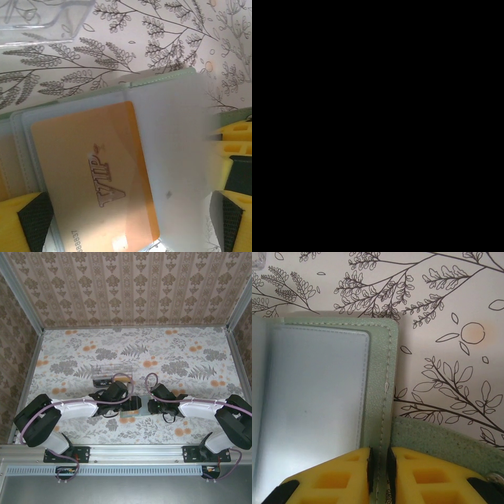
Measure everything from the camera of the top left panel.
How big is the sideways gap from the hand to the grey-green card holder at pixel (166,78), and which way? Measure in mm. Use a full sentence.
Relative to the jaws, the side-to-side position of the grey-green card holder at pixel (166,78) is 26mm right.
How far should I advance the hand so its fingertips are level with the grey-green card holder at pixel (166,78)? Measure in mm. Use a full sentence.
The fingertips would draw even with the grey-green card holder at pixel (166,78) after a forward move of 70mm.
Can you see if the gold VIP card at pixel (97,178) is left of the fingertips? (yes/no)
yes
